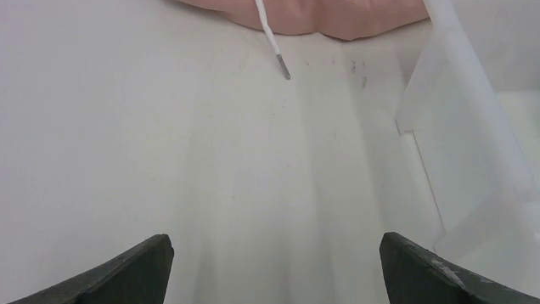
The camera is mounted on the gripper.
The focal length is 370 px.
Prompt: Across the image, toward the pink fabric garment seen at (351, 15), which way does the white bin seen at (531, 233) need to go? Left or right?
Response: left

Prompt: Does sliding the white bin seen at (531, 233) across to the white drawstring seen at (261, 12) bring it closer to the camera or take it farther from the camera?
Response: farther

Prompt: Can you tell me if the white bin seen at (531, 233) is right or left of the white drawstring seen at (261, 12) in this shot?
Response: right

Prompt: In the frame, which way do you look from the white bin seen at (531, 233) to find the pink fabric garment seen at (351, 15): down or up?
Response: up

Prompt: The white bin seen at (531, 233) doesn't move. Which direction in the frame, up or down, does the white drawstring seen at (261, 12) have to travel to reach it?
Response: down

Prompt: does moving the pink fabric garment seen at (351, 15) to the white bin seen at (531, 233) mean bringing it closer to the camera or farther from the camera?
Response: closer

